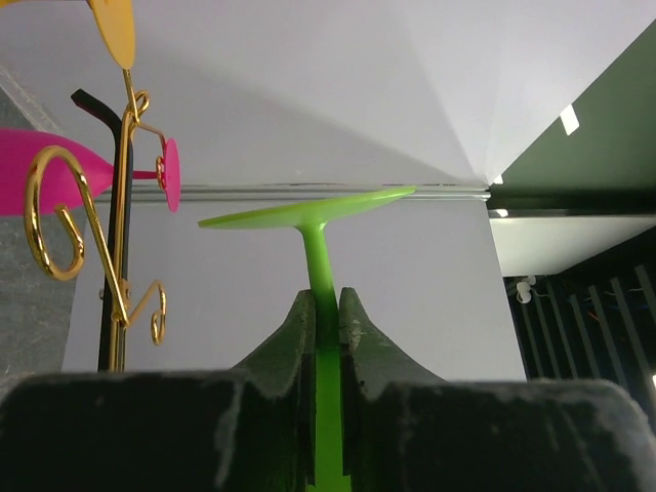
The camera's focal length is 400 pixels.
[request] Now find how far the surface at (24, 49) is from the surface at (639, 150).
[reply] approx. 60.6 inches
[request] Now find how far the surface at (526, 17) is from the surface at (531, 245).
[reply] approx. 53.9 inches
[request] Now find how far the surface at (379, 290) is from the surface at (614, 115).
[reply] approx. 31.6 inches
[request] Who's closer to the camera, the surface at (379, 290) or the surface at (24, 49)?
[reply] the surface at (24, 49)
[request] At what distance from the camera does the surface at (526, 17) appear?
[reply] approx. 21.8 inches
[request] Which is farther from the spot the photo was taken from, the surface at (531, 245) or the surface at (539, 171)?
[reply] the surface at (531, 245)
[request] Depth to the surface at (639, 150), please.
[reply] approx. 48.7 inches
